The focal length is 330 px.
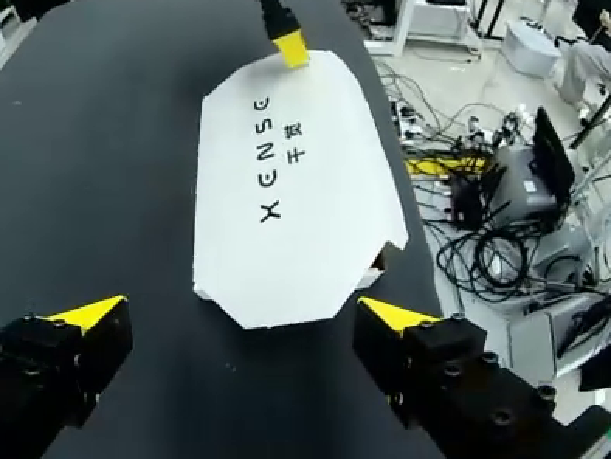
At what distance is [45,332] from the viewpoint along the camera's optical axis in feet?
0.200

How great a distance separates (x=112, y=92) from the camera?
34.9 centimetres

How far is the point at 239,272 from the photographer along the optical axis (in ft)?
0.697

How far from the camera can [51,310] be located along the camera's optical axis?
234 millimetres

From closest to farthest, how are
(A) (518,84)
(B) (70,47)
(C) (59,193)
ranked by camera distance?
1. (C) (59,193)
2. (B) (70,47)
3. (A) (518,84)

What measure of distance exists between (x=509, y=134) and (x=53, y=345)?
177.8 centimetres

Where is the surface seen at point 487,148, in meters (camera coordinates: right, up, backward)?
(0.851, 0.333, -1.303)

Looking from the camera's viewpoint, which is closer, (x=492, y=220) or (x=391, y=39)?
(x=492, y=220)

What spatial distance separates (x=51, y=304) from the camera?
0.237 metres

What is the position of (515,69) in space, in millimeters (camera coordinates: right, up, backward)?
(1488, 985, -1689)

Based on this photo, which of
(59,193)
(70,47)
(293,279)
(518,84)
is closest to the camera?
(293,279)

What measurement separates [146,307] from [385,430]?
0.227 metres

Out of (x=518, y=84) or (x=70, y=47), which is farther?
(x=518, y=84)

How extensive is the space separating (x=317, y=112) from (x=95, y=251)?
0.238 m

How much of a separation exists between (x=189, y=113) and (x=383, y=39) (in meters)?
1.605

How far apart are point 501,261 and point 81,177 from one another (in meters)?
1.178

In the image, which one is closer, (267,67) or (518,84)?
(267,67)

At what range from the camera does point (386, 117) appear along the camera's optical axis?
1.177ft

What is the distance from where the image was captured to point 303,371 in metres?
0.245

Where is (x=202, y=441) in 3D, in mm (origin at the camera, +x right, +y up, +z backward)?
(-71, -173, -213)

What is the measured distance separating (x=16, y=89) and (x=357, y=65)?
21.91 inches

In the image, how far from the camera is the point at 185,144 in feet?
1.055

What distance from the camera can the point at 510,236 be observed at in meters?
1.027
